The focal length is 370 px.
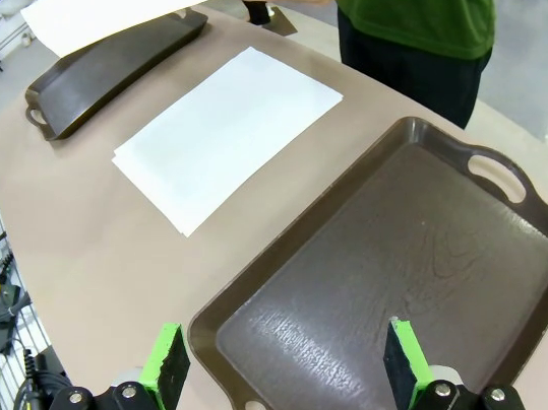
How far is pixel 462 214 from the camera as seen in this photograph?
38.9 cm

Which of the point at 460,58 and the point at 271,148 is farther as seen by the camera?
the point at 460,58

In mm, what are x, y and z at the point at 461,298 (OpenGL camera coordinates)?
(196, -98, -342)

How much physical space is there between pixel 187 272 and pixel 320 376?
195mm

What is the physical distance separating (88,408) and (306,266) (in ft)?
1.053

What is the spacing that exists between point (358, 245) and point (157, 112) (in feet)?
1.293

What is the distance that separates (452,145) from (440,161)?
2.6cm

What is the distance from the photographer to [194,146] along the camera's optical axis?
0.521 m

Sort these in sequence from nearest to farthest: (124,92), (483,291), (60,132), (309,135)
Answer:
(483,291)
(309,135)
(60,132)
(124,92)

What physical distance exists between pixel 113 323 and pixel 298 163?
0.310 metres

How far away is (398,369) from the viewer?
0.120m

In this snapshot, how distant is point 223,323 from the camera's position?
14.87 inches

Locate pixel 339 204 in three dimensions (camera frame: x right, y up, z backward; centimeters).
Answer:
(7.5, 0.1, -41.8)

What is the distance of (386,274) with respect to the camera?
1.222ft

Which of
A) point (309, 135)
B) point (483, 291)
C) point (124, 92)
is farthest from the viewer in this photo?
point (124, 92)

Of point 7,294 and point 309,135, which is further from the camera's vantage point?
point 7,294

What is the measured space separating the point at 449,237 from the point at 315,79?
1.034 feet

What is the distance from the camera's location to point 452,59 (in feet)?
1.963

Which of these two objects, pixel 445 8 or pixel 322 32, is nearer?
pixel 445 8

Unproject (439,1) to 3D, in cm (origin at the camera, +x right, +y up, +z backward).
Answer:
(26.8, 33.8, -49.5)

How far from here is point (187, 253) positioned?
1.429ft

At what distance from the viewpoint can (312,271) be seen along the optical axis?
0.390 metres

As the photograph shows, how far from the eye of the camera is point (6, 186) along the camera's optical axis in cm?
58.2
